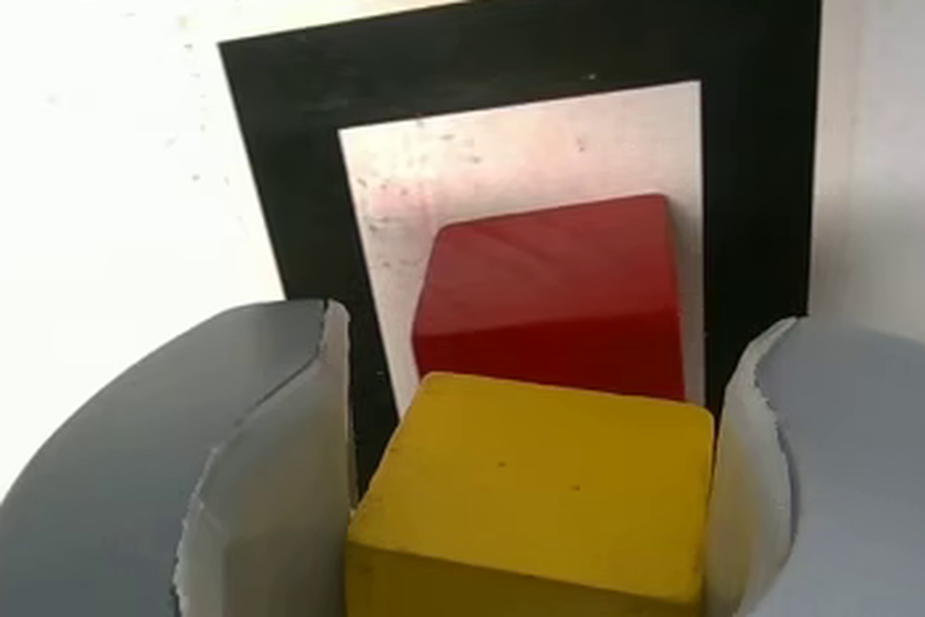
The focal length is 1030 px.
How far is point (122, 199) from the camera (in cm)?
19.9
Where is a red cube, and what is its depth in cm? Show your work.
Position in the image: (549, 293)
Endpoints: (420, 297), (675, 297)
Span in the image = 675 - 420 = 255 px
Physical span ≈ 4.0 cm
Depth = focal length × physical span / span in the image = 1030 × 4.0 / 255 = 16.2 cm
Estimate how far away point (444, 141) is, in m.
0.18
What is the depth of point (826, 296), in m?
0.18
